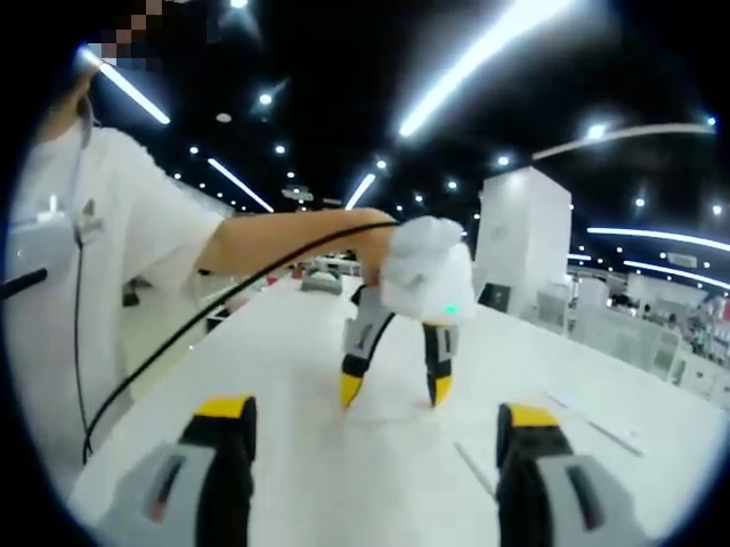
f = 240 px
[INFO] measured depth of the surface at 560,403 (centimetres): 27
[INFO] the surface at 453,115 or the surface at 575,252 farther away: surface at 575,252
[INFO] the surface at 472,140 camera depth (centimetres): 247
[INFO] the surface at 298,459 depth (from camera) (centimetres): 16
